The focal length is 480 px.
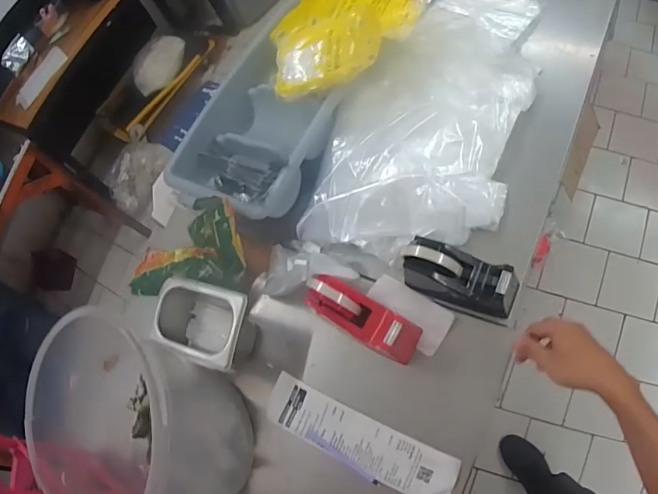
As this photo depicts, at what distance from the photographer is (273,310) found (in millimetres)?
782

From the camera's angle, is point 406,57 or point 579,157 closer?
point 406,57

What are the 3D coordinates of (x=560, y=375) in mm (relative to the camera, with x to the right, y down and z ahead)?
(237, 140, 448)

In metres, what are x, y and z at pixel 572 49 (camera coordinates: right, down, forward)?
(0.447, -0.392, 0.781)

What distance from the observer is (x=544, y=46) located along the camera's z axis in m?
0.810

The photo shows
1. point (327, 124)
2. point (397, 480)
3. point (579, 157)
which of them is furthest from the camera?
point (579, 157)

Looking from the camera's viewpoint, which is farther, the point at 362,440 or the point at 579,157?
the point at 579,157

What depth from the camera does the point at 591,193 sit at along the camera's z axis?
4.870 ft

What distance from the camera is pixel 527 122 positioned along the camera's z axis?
2.449 feet

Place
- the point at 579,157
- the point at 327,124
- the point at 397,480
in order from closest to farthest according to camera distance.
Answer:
1. the point at 397,480
2. the point at 327,124
3. the point at 579,157

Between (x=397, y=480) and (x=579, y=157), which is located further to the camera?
(x=579, y=157)

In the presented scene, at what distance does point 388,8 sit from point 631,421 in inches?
31.56

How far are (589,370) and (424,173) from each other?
1.345ft

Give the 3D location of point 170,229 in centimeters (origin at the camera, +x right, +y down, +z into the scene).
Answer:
(-68.4, -6.8, 194.7)

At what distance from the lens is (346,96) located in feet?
2.761

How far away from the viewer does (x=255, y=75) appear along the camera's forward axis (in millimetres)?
949

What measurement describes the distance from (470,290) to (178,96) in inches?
84.83

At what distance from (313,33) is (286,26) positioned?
0.279ft

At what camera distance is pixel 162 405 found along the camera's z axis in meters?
0.495

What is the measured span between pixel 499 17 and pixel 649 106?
1.097 m

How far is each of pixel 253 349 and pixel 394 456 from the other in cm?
28.1

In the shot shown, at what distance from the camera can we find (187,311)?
816mm

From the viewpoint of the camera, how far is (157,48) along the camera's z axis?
225.6 cm
